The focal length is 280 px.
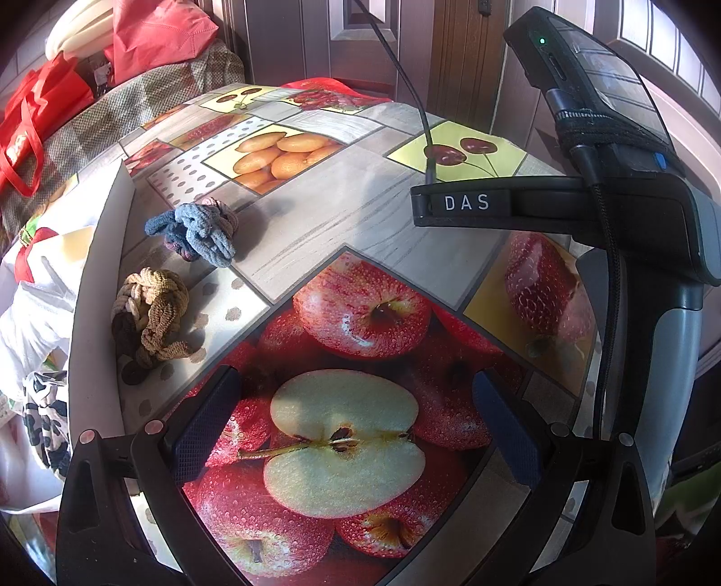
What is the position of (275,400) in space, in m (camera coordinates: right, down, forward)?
(-0.034, 0.043, 0.106)

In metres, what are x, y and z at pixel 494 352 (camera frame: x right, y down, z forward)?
(0.064, 0.027, 0.118)

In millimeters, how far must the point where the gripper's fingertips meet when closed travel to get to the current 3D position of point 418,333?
34

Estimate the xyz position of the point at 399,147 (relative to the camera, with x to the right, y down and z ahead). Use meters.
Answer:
(0.038, -0.134, 0.224)

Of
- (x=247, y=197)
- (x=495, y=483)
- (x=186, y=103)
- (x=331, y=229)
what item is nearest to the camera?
(x=495, y=483)

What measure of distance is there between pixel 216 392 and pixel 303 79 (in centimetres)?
86.7

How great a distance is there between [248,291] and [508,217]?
0.126 meters

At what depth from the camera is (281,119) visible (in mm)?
273

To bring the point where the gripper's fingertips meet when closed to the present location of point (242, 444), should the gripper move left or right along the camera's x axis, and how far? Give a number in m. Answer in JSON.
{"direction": "left", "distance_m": 0.046}

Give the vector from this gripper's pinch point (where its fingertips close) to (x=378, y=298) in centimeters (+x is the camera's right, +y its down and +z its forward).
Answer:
(1.0, -3.3, 0.4)

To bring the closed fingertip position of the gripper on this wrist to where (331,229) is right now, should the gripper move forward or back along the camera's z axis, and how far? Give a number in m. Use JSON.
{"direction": "forward", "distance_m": 0.032}

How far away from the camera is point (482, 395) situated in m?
0.097

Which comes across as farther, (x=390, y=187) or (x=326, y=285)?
(x=390, y=187)

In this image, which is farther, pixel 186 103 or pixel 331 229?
pixel 186 103

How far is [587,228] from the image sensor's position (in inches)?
2.56

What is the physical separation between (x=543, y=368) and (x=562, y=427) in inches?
2.31

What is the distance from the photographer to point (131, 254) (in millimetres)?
157

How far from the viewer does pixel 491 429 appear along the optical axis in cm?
8.5

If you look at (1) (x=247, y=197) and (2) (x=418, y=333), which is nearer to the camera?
(2) (x=418, y=333)

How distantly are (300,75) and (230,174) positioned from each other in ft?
2.190

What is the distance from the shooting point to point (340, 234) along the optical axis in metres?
0.161

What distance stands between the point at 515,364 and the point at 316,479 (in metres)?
0.101

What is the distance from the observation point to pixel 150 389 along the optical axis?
4.09 inches

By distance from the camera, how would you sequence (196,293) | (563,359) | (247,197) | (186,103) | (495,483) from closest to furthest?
(495,483) → (563,359) → (196,293) → (247,197) → (186,103)

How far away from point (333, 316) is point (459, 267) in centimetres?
7.4

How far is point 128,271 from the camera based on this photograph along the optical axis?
0.148m

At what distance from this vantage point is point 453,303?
0.133 m
